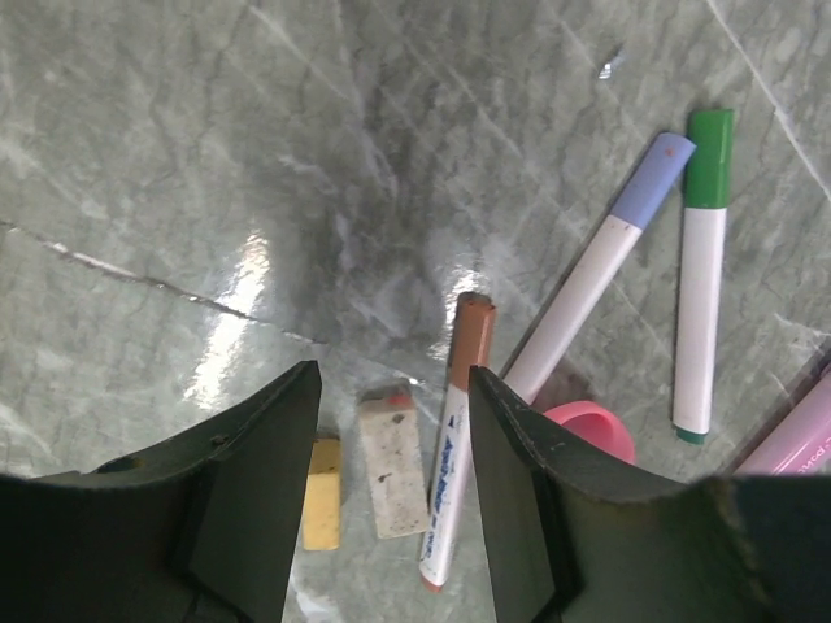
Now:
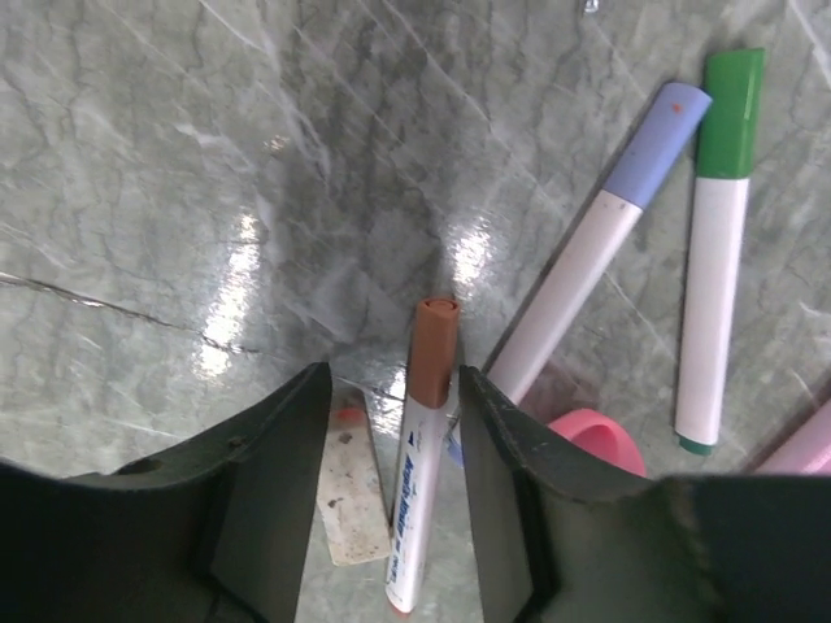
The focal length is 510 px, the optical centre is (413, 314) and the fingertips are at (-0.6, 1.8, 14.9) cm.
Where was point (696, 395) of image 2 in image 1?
[689, 391]
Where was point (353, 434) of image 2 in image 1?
[405, 415]
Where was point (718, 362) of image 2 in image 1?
[707, 363]
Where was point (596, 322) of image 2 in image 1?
[606, 325]
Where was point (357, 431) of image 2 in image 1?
[408, 413]
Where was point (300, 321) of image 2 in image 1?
[363, 318]
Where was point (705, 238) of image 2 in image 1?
[693, 256]
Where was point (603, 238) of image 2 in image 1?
[610, 253]
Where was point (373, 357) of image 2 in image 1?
[421, 350]
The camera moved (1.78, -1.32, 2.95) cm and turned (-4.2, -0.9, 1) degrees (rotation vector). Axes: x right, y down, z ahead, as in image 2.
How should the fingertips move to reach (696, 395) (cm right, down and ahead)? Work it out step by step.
Match in image 1: (689, 391)
Lens distortion: small
Corrected for the turn = (689, 391) rotated by (4.2, 0.9, -1) degrees = (698, 349)
Parallax in y = 349 - 395 = -46 px
Pixels from centre = 349 - 314 = 35 px
Depth = (focal length · move down - pixels from centre · move ahead) / parallax = (510 · (-1.32) - 35 · 2.95) / (-46) = (-673.2 - 103.25) / (-46) = -776.45 / (-46) = 16.9 cm
Right of the camera = (x - centre x) · depth / focal length = (696 - 413) · 16.9 / 510 = 9.4 cm
Down from the camera = (y - centre y) · depth / focal length = (395 - 314) · 16.9 / 510 = 2.7 cm
Offset = (right, down, depth) - fingertips = (9.4, 2.7, 16.9) - (-0.6, 1.8, 14.9) = (10.0, 0.9, 2.0) cm
Is that point where the fingertips would close? no
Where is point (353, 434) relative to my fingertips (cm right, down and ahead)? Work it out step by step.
Match in image 1: (405, 415)
Lens distortion: small
Corrected for the turn = (405, 415) rotated by (4.2, 0.9, -1) degrees = (414, 377)
Parallax in x = 414 - 353 = 61 px
Pixels from centre = 414 - 413 = 1 px
Depth = (focal length · move right - pixels from centre · move ahead) / parallax = (510 · 1.78 - 1 · 2.95) / 61 = (907.8 - 2.95) / 61 = 904.85 / 61 = 14.8 cm
Right of the camera = (x - centre x) · depth / focal length = (353 - 413) · 14.8 / 510 = -1.7 cm
Down from the camera = (y - centre y) · depth / focal length = (434 - 314) · 14.8 / 510 = 3.5 cm
Offset = (right, down, depth) - fingertips = (-1.7, 3.5, 14.8) - (-0.6, 1.8, 14.9) = (-1.1, 1.7, -0.1) cm
Is that point where the fingertips would close? yes
